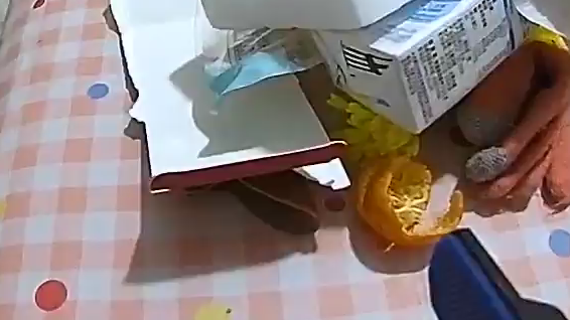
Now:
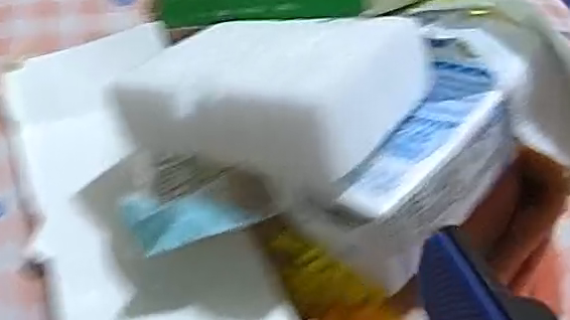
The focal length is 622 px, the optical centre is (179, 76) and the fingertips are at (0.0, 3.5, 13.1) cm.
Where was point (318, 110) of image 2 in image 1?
out of view
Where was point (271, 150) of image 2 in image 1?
[316, 11]
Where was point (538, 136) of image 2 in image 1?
[537, 14]
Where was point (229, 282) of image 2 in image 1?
[285, 121]
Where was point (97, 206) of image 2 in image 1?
[187, 81]
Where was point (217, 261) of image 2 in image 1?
[275, 105]
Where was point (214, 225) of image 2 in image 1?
[272, 71]
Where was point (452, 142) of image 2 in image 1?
[459, 8]
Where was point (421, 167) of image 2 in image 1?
[433, 24]
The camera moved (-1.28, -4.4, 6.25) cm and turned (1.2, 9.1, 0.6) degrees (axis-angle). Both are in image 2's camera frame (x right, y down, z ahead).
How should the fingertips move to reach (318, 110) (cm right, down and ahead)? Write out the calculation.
Match in image 1: out of view, so can't triangulate
Estimated depth ~ 17.2 cm
Right of the camera = (x - centre x) * depth / focal length = (318 - 179) * 17.2 / 622 = 3.8 cm
Down from the camera = (y - centre y) * depth / focal length = (110 - 76) * 17.2 / 622 = 0.9 cm
Offset = (right, down, depth) - fingertips = (3.8, 0.9, 17.2) - (0.0, 3.5, 13.1) = (3.8, -2.6, 4.1) cm
If I closed now, would that point be between the fingertips? no
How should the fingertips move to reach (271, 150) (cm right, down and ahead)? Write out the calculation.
Match in image 1: (316, 11)
Lens distortion: small
With the camera's turn undone = (316, 11) rotated by (-1.2, -9.1, -0.6) degrees = (214, 25)
Parallax in y = 25 - 150 = -125 px
Pixels from centre = 25 - 76 = -51 px
Depth = (focal length * move down - pixels from centre * move ahead) / parallax = (622 * (-4.4) - (-51) * 6.25) / (-125) = (-2736.8 - (-318.75)) / (-125) = -2418.05 / (-125) = 19.3 cm
Right of the camera = (x - centre x) * depth / focal length = (271 - 179) * 19.3 / 622 = 2.9 cm
Down from the camera = (y - centre y) * depth / focal length = (150 - 76) * 19.3 / 622 = 2.3 cm
Offset = (right, down, depth) - fingertips = (2.9, 2.3, 19.3) - (0.0, 3.5, 13.1) = (2.9, -1.2, 6.2) cm
If I closed now, would that point be between the fingertips? no
